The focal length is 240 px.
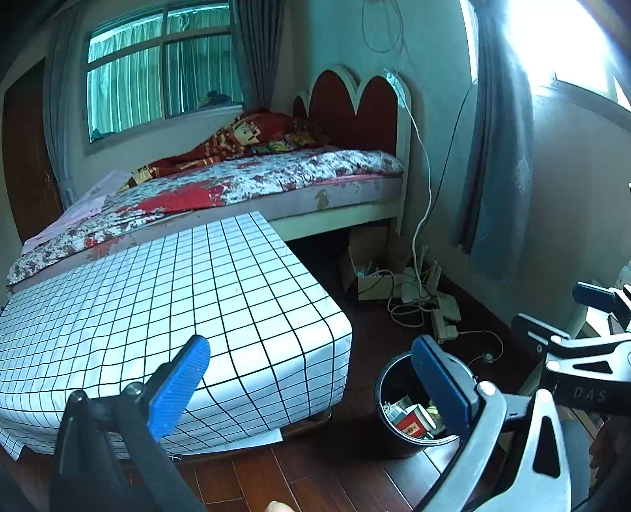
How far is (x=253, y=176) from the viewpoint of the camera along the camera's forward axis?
79.6 cm

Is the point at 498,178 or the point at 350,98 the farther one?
the point at 350,98

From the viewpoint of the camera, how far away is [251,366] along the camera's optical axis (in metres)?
0.284

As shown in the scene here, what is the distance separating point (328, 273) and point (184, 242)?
0.736 m

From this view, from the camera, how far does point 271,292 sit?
1.294 feet

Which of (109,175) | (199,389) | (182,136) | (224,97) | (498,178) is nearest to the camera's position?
(199,389)

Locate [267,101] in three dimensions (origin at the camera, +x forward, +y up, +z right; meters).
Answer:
(1.733, 1.484, -0.352)

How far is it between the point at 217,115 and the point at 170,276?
6.223 feet

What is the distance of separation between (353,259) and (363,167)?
443mm

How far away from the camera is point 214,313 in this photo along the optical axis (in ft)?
1.181

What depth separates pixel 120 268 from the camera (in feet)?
1.660

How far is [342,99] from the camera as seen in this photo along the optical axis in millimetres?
1179

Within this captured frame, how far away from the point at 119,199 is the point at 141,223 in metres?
0.475

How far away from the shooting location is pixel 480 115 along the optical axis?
46.6 cm

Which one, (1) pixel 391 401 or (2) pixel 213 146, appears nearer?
(1) pixel 391 401

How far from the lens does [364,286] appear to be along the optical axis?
95.2 centimetres

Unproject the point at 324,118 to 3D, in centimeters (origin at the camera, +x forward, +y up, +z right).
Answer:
(142.5, 103.7, 11.5)
